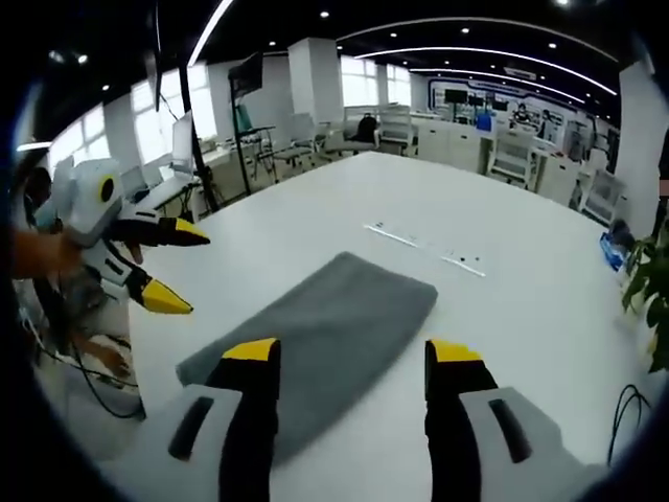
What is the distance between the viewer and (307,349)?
265mm

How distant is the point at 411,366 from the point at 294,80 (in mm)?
5207

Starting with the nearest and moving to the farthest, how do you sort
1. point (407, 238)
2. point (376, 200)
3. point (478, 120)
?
point (407, 238), point (376, 200), point (478, 120)

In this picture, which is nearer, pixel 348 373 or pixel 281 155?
pixel 348 373

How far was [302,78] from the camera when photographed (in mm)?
3569

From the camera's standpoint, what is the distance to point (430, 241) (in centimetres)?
43.2

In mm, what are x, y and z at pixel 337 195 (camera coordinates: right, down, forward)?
(-23, -151, 651)

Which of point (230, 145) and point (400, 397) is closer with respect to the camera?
point (400, 397)

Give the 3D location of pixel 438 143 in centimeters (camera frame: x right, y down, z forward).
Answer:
(114.7, -124.6, 233.6)

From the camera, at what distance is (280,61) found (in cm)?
358.1

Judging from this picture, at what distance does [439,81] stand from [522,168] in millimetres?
5474

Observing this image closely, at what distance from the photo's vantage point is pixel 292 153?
2.86m

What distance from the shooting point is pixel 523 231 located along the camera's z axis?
432 mm

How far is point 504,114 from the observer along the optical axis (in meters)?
2.13

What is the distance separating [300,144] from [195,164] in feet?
8.74

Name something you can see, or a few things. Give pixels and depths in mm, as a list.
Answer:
- table (524, 272): 326 mm
- towel (324, 335): 283 mm

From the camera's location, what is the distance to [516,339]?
22.7cm

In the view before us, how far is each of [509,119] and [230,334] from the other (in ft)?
11.72
